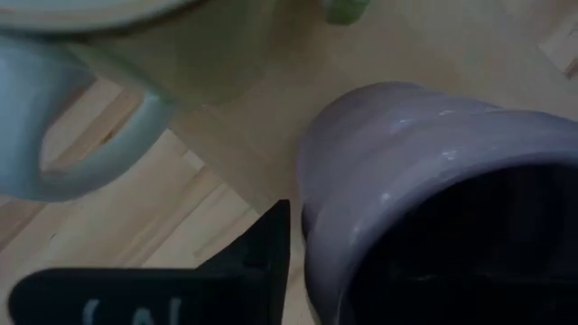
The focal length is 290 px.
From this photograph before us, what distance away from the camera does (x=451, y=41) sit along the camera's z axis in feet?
0.580

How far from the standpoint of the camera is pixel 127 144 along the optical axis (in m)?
0.112

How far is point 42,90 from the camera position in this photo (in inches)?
2.52

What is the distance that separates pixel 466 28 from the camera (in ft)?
0.583

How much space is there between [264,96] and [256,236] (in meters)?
0.109

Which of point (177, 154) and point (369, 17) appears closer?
point (369, 17)

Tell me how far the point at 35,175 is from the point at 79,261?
0.292 meters

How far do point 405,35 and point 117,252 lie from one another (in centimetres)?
32.4

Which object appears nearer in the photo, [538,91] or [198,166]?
[538,91]

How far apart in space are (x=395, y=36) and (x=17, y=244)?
0.388 meters

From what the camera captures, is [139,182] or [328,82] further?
[139,182]

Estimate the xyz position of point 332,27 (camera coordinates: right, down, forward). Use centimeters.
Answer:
(2.4, -8.1, 16.9)

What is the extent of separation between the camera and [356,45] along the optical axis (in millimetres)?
171

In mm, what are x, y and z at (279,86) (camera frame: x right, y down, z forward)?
(-7, -46, 167)

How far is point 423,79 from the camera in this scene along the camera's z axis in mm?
176

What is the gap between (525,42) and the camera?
0.182 metres

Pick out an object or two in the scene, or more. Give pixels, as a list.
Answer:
- pale yellow-green mug [135, 54]

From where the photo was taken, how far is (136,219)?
11.83 inches
